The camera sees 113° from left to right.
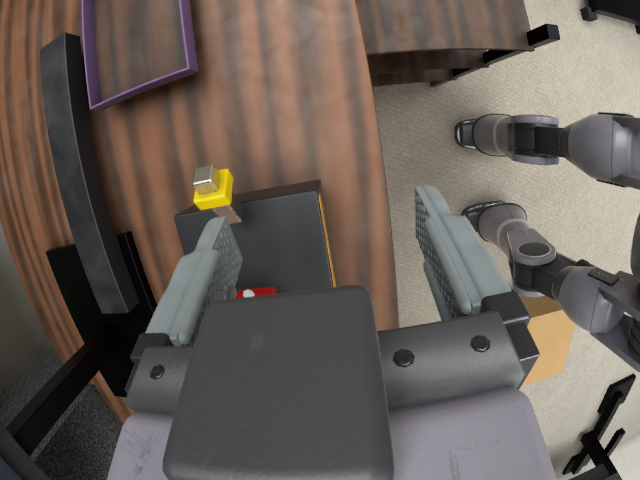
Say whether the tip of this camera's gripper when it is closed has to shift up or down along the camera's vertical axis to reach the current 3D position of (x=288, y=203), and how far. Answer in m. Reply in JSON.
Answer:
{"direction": "up", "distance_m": 0.022}

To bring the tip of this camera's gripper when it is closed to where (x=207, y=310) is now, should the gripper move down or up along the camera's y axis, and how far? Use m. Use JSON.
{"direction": "down", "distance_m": 0.021}

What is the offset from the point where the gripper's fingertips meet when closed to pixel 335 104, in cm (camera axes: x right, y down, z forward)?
(1.4, -12.7, 14.5)

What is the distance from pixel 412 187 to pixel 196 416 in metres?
1.087

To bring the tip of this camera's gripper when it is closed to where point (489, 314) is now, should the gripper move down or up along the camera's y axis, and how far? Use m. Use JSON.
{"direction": "down", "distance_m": 0.025}

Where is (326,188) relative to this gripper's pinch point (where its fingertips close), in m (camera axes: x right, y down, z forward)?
(0.005, -0.046, 0.174)

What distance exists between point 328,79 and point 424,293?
1.033 meters

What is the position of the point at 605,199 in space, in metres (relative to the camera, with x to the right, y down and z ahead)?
(1.225, -0.174, 1.004)

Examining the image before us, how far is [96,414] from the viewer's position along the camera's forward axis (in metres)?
0.448

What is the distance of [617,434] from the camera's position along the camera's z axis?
3.770ft

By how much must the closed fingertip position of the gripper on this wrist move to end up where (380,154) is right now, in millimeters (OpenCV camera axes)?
(60, -79, 159)

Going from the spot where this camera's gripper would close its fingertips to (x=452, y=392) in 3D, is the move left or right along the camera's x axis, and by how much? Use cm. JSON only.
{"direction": "right", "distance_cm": 2.5}

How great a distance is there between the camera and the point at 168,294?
0.367ft

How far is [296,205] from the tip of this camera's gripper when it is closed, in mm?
103

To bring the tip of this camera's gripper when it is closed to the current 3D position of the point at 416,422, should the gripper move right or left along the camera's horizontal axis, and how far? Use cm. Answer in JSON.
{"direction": "right", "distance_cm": 1.7}

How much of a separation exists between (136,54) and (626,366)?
2597mm

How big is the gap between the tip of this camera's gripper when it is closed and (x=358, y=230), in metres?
0.191

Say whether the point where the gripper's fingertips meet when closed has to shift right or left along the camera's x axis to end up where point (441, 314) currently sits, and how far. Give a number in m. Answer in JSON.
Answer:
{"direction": "right", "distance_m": 0.044}

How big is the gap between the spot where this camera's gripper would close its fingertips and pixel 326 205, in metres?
0.182

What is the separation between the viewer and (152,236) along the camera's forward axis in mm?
361
